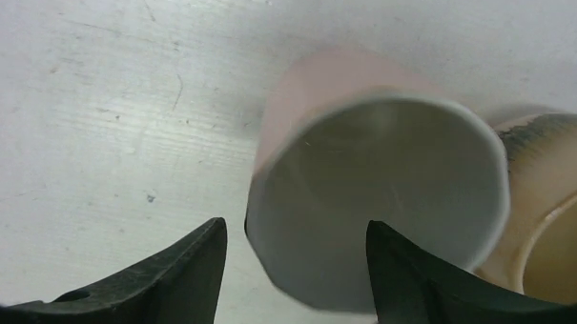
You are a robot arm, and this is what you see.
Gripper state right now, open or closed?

Open

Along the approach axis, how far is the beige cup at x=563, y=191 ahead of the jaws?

Close to 0.9 cm.

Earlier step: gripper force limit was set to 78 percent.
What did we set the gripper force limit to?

The gripper force limit was set to 78 percent.

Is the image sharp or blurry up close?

The closest things are noticeably out of focus, especially the near rim.

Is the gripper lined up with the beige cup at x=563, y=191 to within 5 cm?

No

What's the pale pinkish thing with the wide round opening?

A cup

